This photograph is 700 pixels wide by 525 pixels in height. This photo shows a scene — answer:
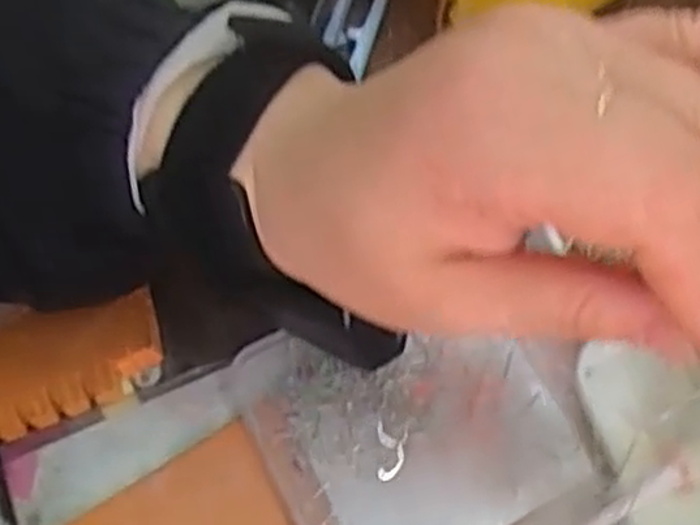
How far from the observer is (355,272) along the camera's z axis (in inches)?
8.34

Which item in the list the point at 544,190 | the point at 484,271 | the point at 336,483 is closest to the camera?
the point at 544,190

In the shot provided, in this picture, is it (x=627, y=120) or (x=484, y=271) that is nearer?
(x=627, y=120)

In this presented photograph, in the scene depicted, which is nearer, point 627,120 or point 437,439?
point 627,120

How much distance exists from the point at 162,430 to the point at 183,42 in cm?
13.8

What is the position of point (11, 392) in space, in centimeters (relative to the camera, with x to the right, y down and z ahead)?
(-11.4, 4.5, 32.0)

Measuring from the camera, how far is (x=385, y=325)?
230 mm

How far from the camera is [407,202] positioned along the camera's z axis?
7.45 inches

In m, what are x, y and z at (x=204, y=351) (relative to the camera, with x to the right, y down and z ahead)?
(-0.051, 0.032, 0.330)

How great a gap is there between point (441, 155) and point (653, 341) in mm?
61

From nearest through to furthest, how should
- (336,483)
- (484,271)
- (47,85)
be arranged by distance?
(484,271), (47,85), (336,483)

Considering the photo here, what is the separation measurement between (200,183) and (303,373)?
3.75 inches

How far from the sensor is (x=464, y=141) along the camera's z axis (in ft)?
0.587

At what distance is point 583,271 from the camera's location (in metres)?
0.195

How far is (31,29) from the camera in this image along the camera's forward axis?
266 mm

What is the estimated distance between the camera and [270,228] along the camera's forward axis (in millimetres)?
224

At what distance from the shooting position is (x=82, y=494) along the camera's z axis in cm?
31.4

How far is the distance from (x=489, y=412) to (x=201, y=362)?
105 millimetres

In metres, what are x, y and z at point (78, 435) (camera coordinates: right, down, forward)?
(-0.093, 0.061, 0.323)

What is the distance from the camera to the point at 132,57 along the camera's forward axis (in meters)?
0.253

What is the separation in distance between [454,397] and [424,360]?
17 millimetres

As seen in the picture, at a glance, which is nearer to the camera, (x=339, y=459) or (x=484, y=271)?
(x=484, y=271)

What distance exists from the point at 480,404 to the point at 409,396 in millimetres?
25
